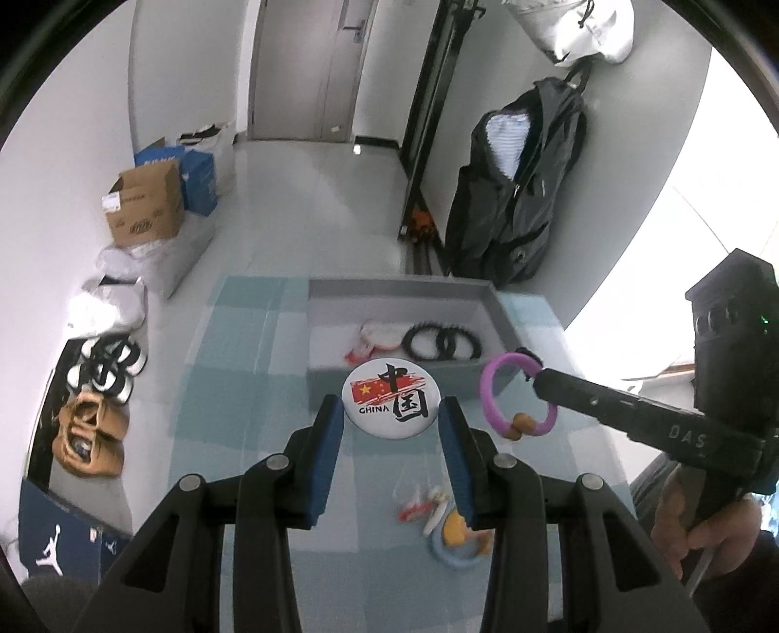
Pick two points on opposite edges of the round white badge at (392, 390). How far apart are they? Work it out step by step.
Physical size ~ 3.4 cm
Endpoints: (381, 437), (400, 359)
Apparent size = sqrt((400 - 381)**2 + (437 - 359)**2) = 80 px
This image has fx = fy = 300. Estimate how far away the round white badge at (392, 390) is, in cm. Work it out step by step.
Depth = focal length * physical size / apparent size = 300 * 3.4 / 80 = 12.8 cm
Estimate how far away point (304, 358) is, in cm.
26.6
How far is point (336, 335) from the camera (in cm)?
28.8
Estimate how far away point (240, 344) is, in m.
0.26
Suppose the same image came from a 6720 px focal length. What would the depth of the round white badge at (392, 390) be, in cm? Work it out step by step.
Depth = focal length * physical size / apparent size = 6720 * 3.4 / 80 = 285.6 cm
